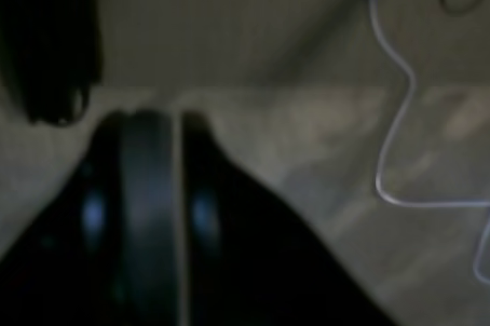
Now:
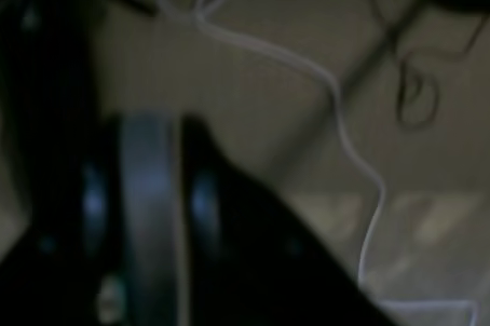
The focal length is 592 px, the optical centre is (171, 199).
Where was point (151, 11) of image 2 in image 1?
out of view
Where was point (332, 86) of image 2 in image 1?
out of view
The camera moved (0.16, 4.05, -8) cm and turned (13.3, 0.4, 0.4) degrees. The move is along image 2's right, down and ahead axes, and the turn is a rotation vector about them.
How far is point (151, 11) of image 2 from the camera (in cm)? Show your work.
Same point in image 1: out of view, so can't triangulate
Depth by eye ≈ 74.3 cm
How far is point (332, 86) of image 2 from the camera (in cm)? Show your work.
Same point in image 1: out of view, so can't triangulate
Depth by eye ≈ 81.2 cm
